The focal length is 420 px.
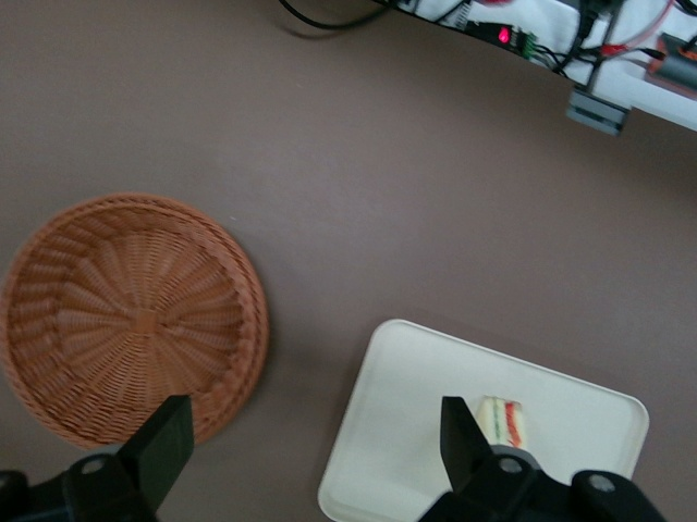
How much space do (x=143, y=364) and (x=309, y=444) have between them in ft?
0.73

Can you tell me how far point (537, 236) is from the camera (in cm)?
53.6

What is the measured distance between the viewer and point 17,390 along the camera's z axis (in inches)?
18.04

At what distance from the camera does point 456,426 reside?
0.12m

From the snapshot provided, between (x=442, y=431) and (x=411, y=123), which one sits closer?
(x=442, y=431)

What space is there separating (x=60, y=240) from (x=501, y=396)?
0.56 m

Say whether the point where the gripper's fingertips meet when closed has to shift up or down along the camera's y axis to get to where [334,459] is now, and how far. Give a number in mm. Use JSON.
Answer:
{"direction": "down", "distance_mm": 188}

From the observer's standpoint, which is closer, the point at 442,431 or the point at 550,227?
the point at 442,431

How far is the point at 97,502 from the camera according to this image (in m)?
0.09

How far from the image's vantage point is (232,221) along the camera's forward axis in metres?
0.52

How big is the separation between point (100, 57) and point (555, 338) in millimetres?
663

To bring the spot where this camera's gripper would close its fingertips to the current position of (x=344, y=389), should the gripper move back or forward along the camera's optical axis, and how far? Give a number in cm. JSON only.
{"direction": "forward", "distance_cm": 36.4}

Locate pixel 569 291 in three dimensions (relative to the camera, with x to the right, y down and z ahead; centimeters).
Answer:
(27.9, 3.3, 54.0)

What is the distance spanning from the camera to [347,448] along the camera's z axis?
1.728 feet

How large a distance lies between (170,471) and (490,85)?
1.793ft

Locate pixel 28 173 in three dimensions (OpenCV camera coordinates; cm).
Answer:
(-38.7, -11.2, 50.4)

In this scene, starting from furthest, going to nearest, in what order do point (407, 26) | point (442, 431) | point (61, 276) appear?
point (407, 26)
point (61, 276)
point (442, 431)

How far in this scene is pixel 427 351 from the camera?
53.0cm

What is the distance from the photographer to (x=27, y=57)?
0.50 m

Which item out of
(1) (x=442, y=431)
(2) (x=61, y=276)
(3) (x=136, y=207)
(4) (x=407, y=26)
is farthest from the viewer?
(4) (x=407, y=26)

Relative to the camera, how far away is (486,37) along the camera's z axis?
0.53 metres

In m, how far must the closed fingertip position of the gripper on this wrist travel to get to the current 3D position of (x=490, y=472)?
0.08

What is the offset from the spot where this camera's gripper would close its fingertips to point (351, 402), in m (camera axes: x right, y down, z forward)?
(0.012, 0.117, 0.362)

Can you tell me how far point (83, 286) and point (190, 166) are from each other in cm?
18.9

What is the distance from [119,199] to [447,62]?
42.0 centimetres

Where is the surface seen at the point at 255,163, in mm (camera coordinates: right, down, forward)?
(-118, -126, 517)
